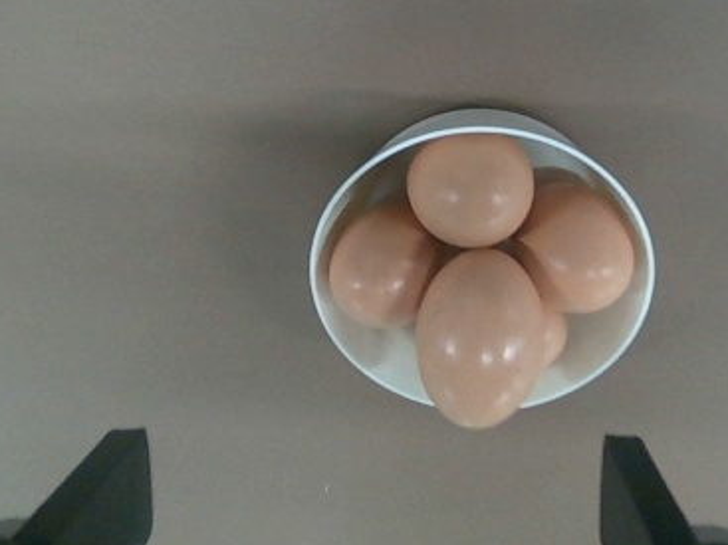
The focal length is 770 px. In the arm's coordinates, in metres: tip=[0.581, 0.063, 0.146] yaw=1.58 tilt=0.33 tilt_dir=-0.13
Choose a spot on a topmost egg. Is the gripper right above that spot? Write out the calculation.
Topmost egg: at (481, 333)
Going straight down, the gripper lands at: (411, 219)
Offset right in the picture ≈ 0.023 m
Offset up in the picture ≈ -0.024 m
Picture right, in the arm's axes = (cos(yaw), sin(yaw)) = (cos(1.58), sin(1.58)) = (-0.009, 1.000)
Picture up, in the arm's axes = (-sin(yaw), cos(yaw)) = (-1.000, -0.009)
Move = offset right × picture right + offset up × picture up = 0.023 × (-0.009, 1.000) + (-0.024) × (-1.000, -0.009) = (0.024, 0.023) m
New position = tip + move = (0.581, 0.063) + (0.024, 0.023) = (0.605, 0.086) m
Distance to move = √(0.024² + 0.023²) = 0.033 m
Lined up (within 0.02 m)? 0.033 ≥ 0.02, so no
